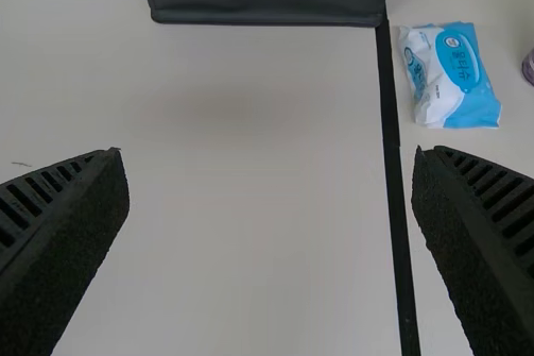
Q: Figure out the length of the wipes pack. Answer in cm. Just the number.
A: 12.3
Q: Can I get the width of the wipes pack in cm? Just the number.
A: 8.4
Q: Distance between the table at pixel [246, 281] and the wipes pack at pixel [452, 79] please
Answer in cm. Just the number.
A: 29.7
